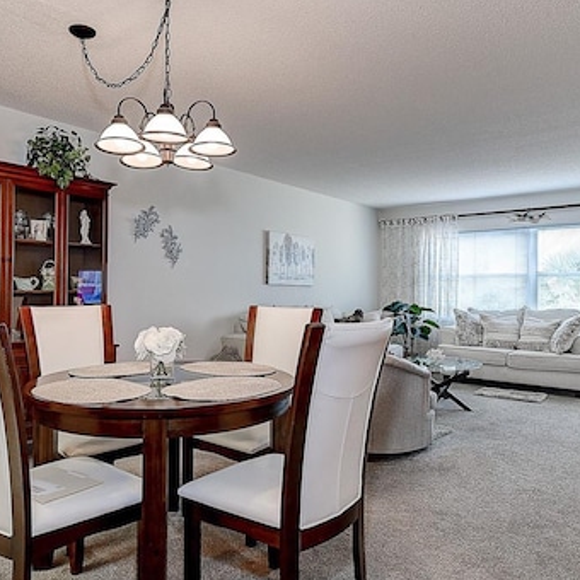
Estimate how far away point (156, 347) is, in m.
2.100
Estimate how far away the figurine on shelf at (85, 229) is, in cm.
393.4
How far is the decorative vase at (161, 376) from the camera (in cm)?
208.4
